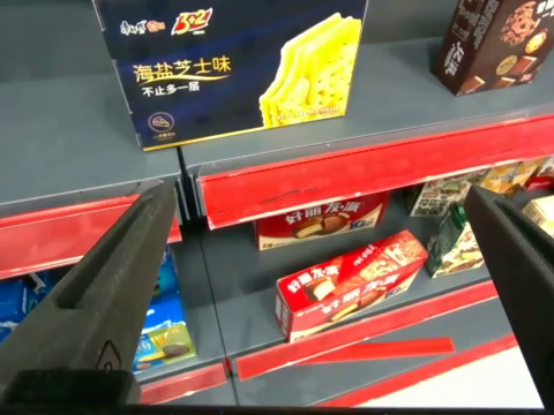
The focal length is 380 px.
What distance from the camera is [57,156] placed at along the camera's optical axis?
28.5 cm

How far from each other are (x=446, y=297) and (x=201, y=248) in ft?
1.52

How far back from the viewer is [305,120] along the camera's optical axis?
31.4cm

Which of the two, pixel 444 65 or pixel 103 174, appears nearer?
pixel 103 174

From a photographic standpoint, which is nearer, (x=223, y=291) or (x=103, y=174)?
(x=103, y=174)

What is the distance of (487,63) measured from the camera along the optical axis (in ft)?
1.03

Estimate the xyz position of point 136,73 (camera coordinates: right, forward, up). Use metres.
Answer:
(-0.088, 0.243, 0.085)

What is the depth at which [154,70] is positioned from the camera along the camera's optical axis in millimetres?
246

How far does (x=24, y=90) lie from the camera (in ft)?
1.08

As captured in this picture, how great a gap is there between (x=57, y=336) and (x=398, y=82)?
0.35 metres

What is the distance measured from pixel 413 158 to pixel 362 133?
0.05m

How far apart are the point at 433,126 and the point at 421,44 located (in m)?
0.14

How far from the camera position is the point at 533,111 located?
333 millimetres

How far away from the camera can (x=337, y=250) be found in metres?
0.72

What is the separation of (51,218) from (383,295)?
0.53 meters

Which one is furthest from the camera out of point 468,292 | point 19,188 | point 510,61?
point 468,292

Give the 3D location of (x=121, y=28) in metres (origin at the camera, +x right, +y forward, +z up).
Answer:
(-0.089, 0.221, 0.103)

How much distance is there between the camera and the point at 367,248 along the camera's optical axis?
0.62m

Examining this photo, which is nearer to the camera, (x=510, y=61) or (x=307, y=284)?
(x=510, y=61)

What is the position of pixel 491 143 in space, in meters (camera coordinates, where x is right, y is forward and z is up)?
(0.196, 0.336, 0.059)

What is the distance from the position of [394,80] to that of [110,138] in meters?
0.26

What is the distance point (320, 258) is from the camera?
712 millimetres

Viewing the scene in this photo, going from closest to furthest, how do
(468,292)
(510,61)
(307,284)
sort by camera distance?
(510,61), (307,284), (468,292)
